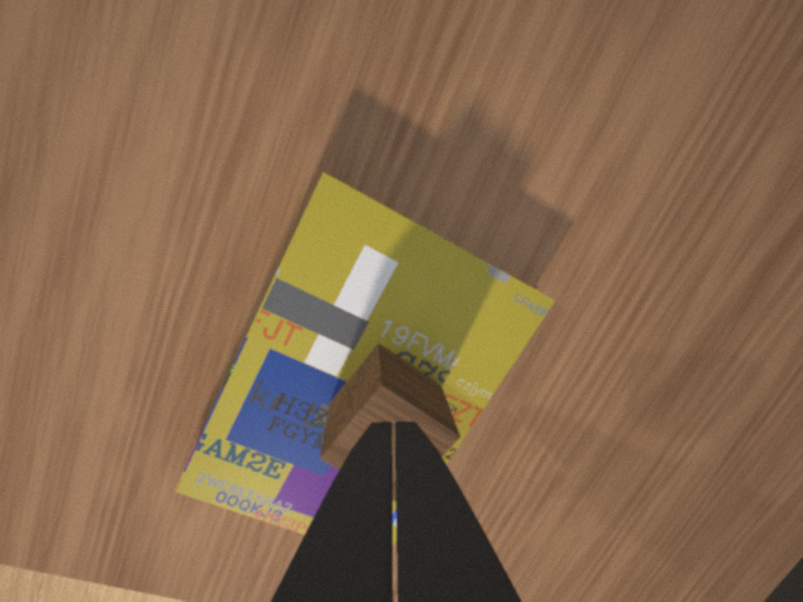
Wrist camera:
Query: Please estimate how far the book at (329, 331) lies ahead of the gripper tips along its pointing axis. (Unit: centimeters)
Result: 7 cm
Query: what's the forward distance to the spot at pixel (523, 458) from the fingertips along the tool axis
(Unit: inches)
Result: 4 in
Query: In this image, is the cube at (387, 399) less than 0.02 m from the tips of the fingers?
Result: No
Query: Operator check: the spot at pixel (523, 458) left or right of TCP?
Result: Right
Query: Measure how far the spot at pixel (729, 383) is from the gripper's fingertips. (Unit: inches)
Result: 9 in
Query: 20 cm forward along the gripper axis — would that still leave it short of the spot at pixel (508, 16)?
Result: No
